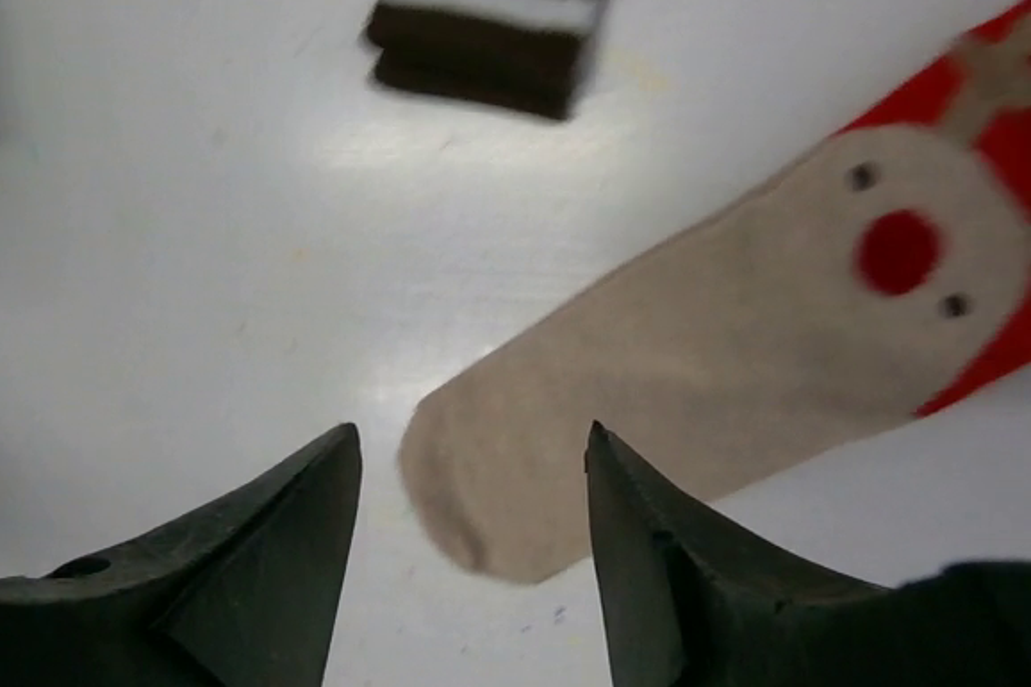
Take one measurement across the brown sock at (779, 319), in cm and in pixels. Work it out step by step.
True size ≈ 8.0 cm
Endpoints: (711, 218), (858, 436)
Size in pixels = √((858 - 711)² + (436 - 218)²) = 263 px
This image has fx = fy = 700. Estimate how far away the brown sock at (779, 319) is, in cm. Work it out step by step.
Depth = focal length × true size / size in pixels = 700 × 8.0 / 263 = 21.3 cm
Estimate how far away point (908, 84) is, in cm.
18.6
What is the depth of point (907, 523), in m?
0.214
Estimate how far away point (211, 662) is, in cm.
7.5
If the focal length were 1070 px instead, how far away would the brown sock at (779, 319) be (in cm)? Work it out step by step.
Depth = focal length × true size / size in pixels = 1070 × 8.0 / 263 = 32.5 cm
